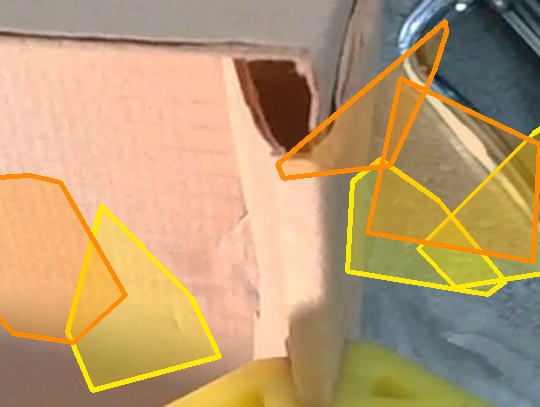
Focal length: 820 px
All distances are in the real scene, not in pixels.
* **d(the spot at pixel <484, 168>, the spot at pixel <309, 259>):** 0.215 meters.
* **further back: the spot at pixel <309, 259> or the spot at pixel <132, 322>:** The spot at pixel <132, 322>.
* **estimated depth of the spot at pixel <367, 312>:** 0.274 meters.
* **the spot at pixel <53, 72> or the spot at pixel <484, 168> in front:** The spot at pixel <53, 72>.
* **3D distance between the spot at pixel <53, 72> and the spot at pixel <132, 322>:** 0.047 meters.
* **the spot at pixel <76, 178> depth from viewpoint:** 0.124 meters.
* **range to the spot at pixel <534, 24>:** 0.254 meters.
